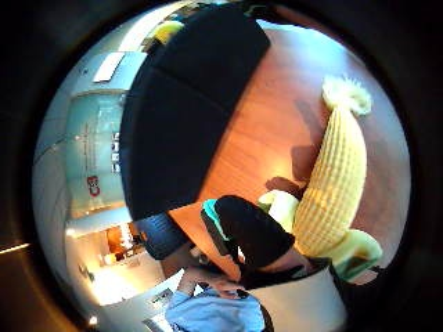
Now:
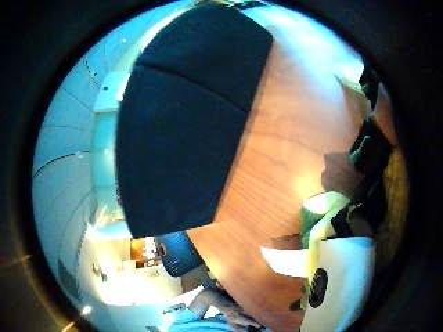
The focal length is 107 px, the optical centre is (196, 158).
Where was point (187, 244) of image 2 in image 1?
[169, 225]
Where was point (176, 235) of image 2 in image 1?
[157, 218]
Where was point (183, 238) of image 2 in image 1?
[164, 220]
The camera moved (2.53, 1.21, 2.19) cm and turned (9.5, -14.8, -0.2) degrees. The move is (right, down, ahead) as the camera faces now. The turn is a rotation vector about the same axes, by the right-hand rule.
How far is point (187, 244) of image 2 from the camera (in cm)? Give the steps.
Same point in image 1: (169, 225)
Lens distortion: too large to triangulate
Estimated depth: about 47.7 cm
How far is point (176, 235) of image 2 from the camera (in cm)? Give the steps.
Same point in image 1: (157, 218)
Lens distortion: too large to triangulate
Estimated depth: about 53.4 cm
